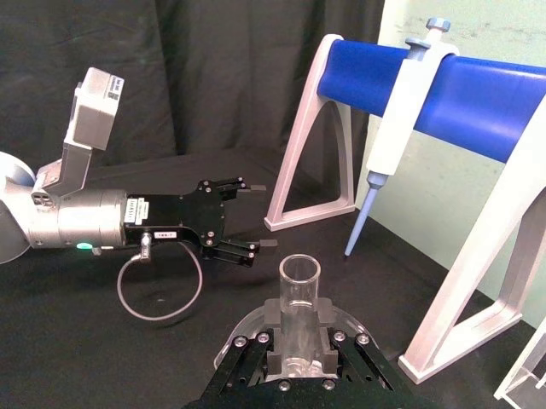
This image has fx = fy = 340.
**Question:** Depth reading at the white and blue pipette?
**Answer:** Approx. 28 centimetres.

